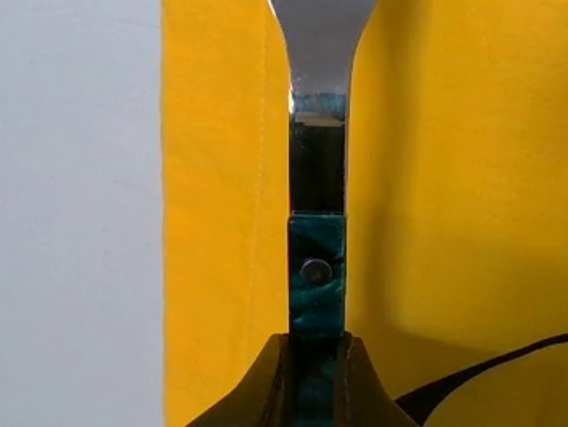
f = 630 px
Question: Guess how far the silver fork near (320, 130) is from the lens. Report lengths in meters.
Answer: about 0.121 m

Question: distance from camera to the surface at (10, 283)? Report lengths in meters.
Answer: about 0.328 m

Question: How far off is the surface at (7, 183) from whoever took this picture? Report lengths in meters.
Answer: about 0.307 m

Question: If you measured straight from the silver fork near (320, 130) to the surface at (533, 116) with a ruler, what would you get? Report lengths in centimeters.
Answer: about 4.1 cm

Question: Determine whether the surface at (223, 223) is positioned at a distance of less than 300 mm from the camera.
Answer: yes

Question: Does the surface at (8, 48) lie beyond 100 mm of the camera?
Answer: yes

